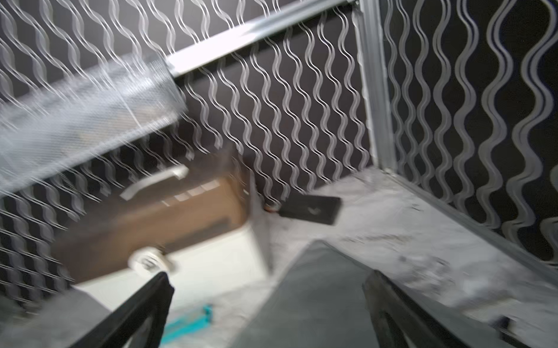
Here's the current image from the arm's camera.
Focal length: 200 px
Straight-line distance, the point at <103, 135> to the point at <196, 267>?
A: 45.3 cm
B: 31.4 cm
B
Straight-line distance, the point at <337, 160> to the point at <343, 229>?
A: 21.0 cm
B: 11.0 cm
A
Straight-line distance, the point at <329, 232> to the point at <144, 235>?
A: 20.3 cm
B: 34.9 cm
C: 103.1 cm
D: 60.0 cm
B
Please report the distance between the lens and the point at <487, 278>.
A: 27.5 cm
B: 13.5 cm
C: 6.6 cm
A
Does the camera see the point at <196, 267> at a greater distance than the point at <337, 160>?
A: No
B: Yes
A
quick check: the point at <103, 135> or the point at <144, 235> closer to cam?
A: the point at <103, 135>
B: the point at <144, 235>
B
